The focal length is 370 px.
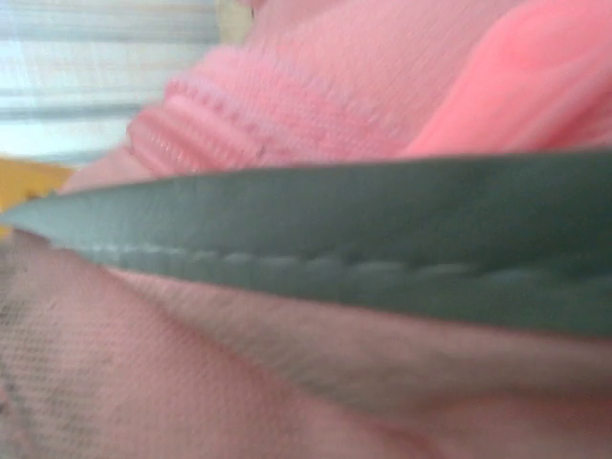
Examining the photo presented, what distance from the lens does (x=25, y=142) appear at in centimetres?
57.2

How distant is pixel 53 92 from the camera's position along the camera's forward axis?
56.9 cm

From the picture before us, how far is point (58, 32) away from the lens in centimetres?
55.1

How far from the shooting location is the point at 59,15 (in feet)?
1.790

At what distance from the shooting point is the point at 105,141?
0.617 meters

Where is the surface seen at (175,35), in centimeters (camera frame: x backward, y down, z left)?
(-61.6, -32.0, 22.0)

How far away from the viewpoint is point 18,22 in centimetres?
52.9

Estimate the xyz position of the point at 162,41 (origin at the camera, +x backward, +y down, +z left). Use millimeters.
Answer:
(-611, -308, 240)

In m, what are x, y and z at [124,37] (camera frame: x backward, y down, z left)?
(-0.587, -0.303, 0.290)

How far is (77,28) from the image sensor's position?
559mm

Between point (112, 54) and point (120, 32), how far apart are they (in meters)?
0.036

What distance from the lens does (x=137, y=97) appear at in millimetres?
619

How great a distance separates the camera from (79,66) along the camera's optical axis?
0.573 meters
